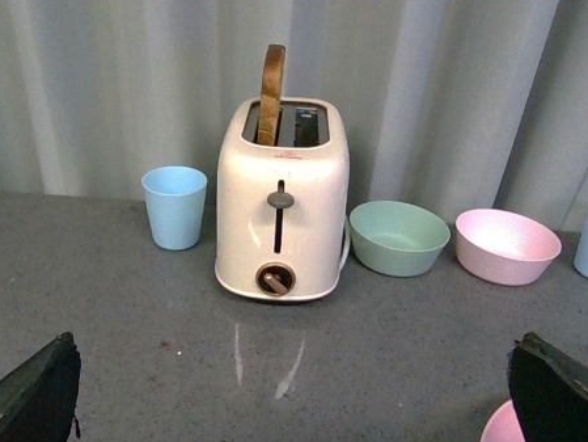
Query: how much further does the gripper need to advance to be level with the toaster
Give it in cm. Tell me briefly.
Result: Something like 34.9 centimetres.
